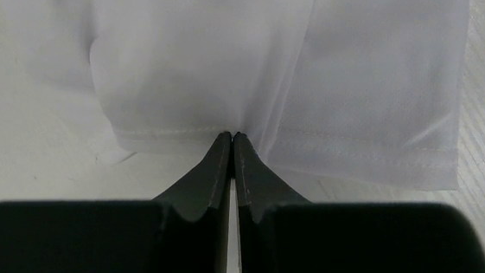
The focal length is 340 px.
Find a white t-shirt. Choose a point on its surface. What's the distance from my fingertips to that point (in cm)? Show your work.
Where the fingertips would meet: at (232, 140), depth ≈ 14.9 cm
White t-shirt: at (295, 18), depth ≈ 14.4 cm
Ahead = object depth - fingertip depth = 14.4 - 14.9 = -0.5 cm
Right of the fingertips ≈ 2.7 cm
Down from the fingertips ≈ -5.2 cm
Total distance = sqrt(ahead^2 + right^2 + down^2) = sqrt((-0.5)^2 + 2.7^2 + (-5.2)^2) = 5.9 cm
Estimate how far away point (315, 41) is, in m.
0.143
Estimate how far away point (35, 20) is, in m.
0.181
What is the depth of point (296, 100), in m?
0.149
